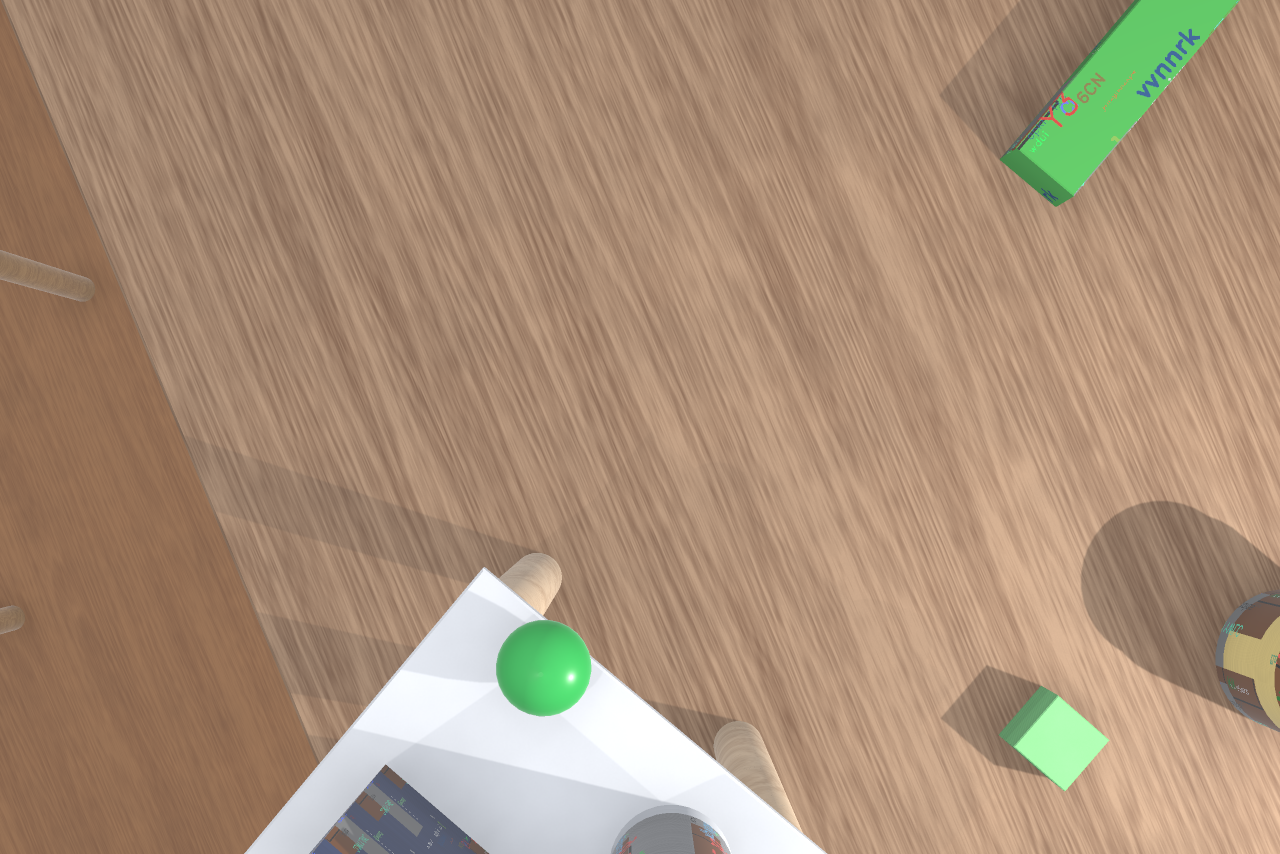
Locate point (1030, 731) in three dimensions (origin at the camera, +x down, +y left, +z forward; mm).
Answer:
(173, -221, 891)

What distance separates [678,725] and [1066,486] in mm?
270

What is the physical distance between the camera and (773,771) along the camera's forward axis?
800 millimetres

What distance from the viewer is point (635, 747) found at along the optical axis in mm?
638

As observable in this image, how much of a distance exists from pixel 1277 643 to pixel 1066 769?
0.135m

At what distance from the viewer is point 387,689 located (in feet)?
2.094

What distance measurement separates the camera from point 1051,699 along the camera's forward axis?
89.5 cm

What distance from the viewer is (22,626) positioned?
1776 millimetres

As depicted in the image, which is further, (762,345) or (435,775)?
(762,345)

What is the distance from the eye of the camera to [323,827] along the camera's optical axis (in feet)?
2.091

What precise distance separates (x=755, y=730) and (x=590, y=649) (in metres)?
0.108

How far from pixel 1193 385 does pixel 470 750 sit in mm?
519

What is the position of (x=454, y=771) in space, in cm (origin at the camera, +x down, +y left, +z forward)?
(14.0, 7.5, 63.8)

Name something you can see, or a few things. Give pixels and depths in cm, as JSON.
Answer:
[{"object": "ball", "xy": [543, 668], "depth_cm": 60.1}]

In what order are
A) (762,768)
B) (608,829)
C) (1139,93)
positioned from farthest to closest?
1. (1139,93)
2. (762,768)
3. (608,829)

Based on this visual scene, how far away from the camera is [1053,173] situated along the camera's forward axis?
0.894 m

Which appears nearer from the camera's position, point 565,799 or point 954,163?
point 565,799

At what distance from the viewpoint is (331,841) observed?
0.516m
